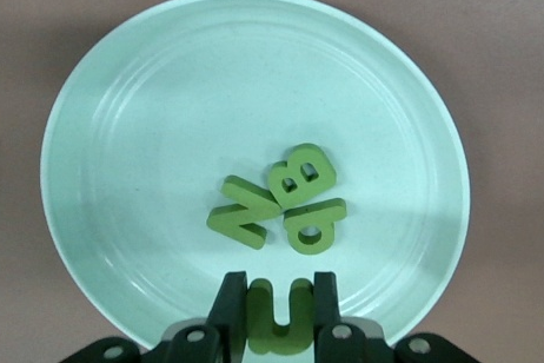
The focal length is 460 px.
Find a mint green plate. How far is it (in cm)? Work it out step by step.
Location: (201, 91)
Edges: (41, 170), (465, 162)
Size in the image = sqrt((465 - 41)^2 + (170 - 162)^2) = 424 px
Real size ≈ 19.4 cm
Distance = focal length * real size / size in the image = 460 * 19.4 / 424 = 21.0 cm
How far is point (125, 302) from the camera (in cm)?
24.1
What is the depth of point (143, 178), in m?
0.232
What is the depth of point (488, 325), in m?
0.254
